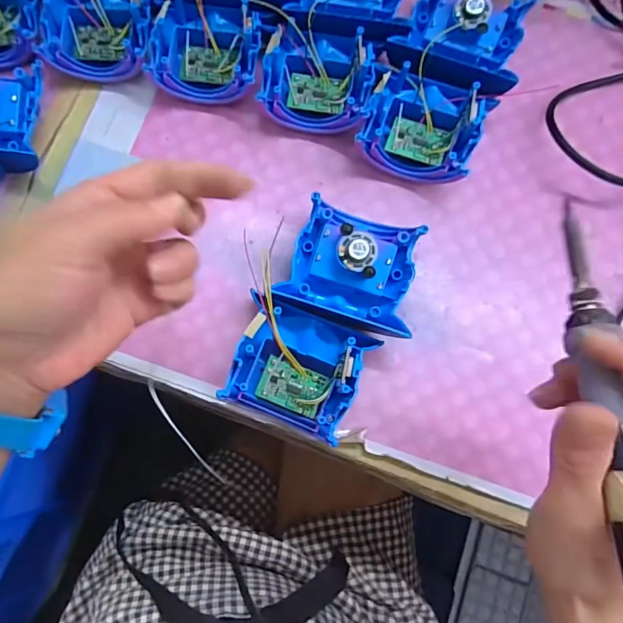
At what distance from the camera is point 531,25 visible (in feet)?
1.408

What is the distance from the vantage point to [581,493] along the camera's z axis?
0.205 metres

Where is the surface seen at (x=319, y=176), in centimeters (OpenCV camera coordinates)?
(0.3, -10.5, 37.1)

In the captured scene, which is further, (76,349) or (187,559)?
(187,559)

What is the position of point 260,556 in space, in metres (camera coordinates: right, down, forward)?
(-0.048, 0.228, 0.407)

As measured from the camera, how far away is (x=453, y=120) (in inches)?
14.32

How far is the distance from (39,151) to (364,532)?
45.3 cm

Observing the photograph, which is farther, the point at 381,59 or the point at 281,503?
the point at 281,503

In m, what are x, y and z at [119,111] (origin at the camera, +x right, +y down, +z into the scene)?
(-0.159, -0.164, 0.364)

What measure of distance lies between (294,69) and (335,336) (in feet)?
0.697

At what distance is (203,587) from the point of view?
1.232 feet

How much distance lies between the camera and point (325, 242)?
326 millimetres

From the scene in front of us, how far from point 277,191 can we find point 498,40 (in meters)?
0.203

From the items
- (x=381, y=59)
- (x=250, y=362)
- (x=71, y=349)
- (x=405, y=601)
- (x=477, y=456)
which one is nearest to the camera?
(x=71, y=349)

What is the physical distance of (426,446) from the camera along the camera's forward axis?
1.083 feet

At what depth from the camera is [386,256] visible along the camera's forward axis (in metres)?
0.328

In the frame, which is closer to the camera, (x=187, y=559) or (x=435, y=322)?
(x=435, y=322)

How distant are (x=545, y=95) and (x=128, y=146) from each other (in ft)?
1.099

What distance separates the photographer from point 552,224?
37.9 centimetres

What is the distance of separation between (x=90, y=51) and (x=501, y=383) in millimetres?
400

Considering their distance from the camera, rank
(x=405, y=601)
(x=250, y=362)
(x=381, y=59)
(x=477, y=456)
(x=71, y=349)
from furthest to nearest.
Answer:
(x=405, y=601) > (x=381, y=59) > (x=477, y=456) > (x=250, y=362) > (x=71, y=349)

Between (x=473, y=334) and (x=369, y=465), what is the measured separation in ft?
0.400

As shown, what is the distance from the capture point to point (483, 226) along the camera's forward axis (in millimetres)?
377
